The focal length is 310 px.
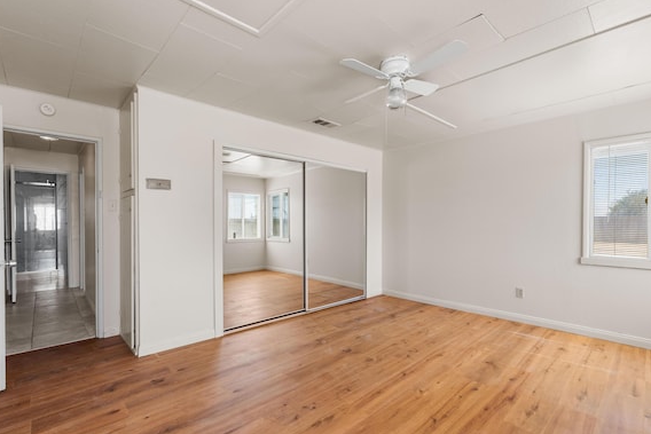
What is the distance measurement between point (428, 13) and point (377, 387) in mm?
2643

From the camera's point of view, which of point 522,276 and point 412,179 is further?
point 412,179

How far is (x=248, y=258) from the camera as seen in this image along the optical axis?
7.88 meters

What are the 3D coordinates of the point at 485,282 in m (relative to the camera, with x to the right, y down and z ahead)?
(2.23, 0.92, 4.45)

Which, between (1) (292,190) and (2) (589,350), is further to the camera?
(1) (292,190)

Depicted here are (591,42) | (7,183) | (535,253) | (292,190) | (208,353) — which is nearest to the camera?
(591,42)

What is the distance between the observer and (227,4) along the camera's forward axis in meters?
1.87

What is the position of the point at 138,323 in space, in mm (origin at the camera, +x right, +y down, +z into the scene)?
(-1806, 1028, 2933)

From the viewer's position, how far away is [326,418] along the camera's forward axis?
204cm

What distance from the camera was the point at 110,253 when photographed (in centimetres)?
339

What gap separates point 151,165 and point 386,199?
3796 mm

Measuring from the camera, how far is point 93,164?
164 inches

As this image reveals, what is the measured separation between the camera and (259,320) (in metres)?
4.01

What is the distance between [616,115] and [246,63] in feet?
12.9

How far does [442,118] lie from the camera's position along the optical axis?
3906 millimetres

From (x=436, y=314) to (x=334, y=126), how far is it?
2961 millimetres

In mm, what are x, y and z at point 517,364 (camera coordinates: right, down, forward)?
(1753, 1358, 2908)

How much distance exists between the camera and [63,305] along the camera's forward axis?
4590mm

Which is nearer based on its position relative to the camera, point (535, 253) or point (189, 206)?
point (189, 206)

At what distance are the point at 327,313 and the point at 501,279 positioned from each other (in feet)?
7.93

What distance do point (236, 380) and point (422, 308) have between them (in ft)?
10.1

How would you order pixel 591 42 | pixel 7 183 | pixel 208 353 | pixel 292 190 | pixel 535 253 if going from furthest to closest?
1. pixel 292 190
2. pixel 7 183
3. pixel 535 253
4. pixel 208 353
5. pixel 591 42

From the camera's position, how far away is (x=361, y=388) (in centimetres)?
242
